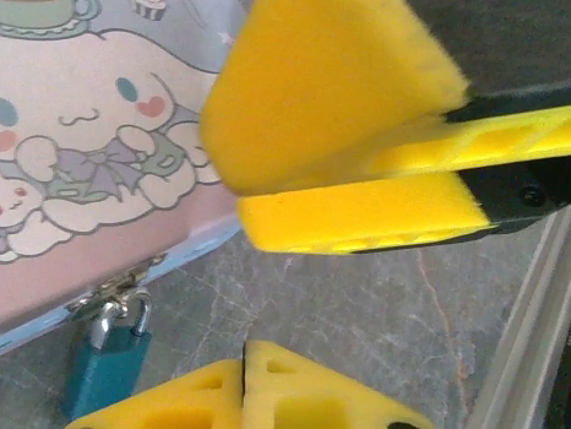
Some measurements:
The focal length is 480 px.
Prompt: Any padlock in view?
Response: Yes.

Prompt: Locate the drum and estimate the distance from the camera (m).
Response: No drum in view.

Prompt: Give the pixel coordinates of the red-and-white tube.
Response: No red-and-white tube visible.

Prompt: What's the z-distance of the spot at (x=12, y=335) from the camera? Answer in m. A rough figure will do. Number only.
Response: 0.10

